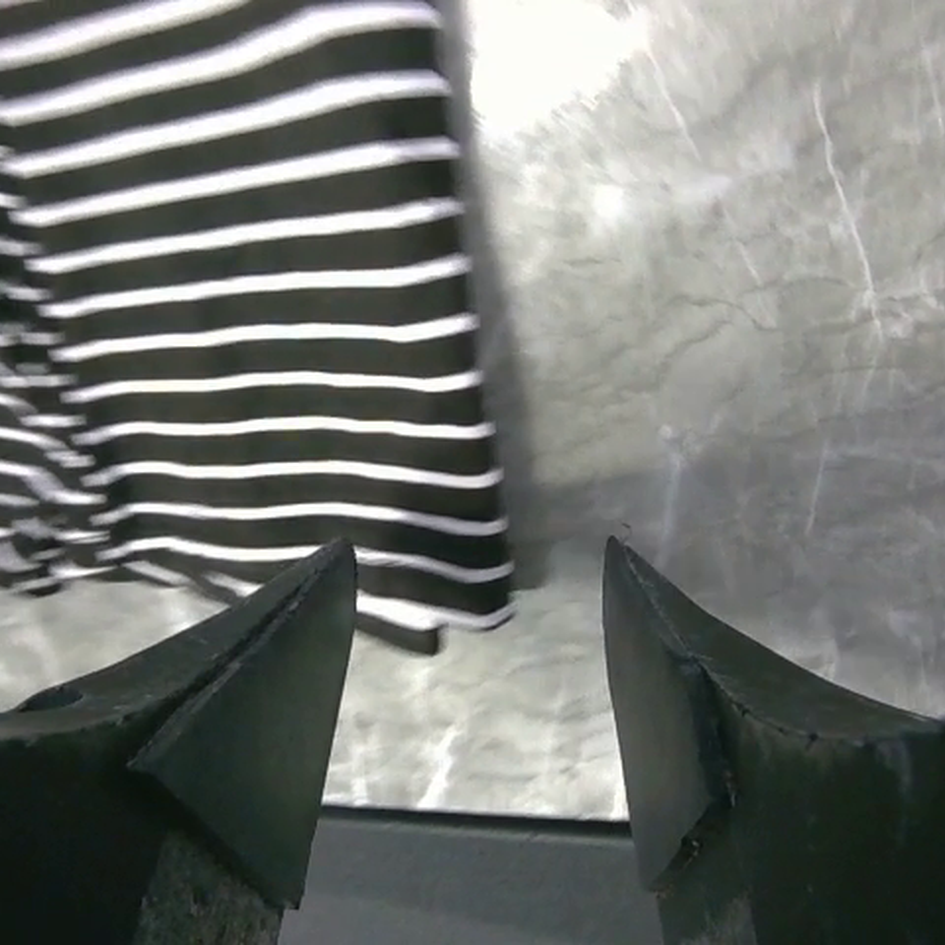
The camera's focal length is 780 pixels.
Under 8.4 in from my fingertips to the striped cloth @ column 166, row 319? yep
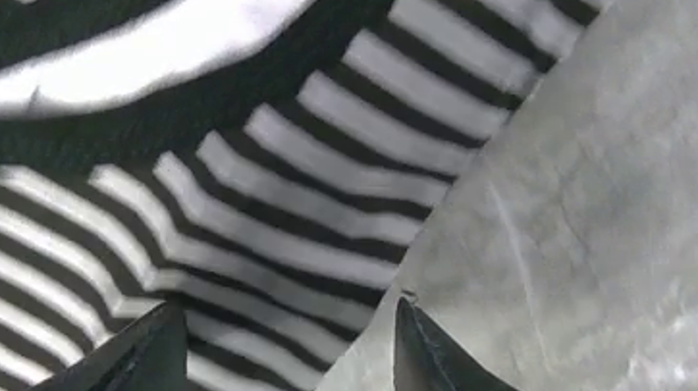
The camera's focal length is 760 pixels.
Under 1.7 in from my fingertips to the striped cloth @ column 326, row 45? nope
